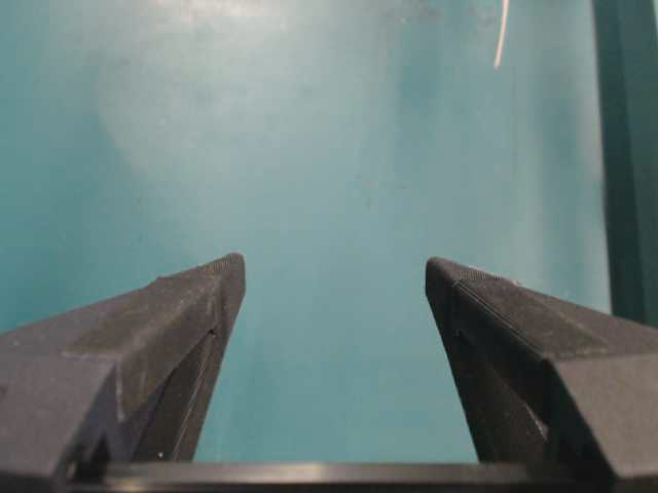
the spot at (163, 417) observed depth = 118mm
the spot at (317, 137) observed depth = 288mm
the spot at (405, 252) observed depth = 265mm
the spot at (592, 21) observed depth = 327mm
